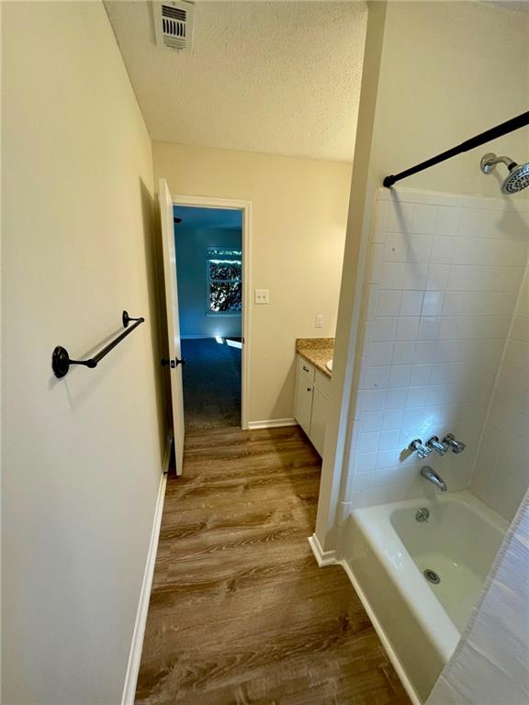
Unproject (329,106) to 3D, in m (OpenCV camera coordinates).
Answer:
(0.36, -1.39, 1.55)

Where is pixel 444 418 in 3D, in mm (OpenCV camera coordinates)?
(930, 340, 1426)

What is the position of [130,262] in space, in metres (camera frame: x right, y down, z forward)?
(-0.65, -0.44, 1.34)

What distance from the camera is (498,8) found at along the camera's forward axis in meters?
1.03

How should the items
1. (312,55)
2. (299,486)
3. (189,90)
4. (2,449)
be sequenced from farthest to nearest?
(299,486) > (189,90) > (312,55) > (2,449)

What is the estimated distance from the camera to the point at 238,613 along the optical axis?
4.30 feet

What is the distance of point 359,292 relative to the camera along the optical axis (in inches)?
45.6

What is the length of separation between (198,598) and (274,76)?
2.59 metres

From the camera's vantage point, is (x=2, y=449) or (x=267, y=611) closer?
(x=2, y=449)

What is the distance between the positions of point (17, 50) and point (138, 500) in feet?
4.94

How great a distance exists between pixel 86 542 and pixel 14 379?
0.55 metres

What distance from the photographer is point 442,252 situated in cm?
118

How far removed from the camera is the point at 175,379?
2.04 meters

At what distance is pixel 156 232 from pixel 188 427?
182 centimetres

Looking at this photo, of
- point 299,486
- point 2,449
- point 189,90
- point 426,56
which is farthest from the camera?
point 299,486

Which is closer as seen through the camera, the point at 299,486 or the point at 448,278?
the point at 448,278

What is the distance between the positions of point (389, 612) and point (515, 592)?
0.75m

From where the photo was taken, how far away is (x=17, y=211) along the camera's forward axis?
50cm

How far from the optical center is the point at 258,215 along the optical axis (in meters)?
2.30

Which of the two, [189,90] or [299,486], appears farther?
[299,486]

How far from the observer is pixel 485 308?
50.9 inches

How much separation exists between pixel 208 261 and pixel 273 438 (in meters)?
4.75

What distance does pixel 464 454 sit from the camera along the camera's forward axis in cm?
152
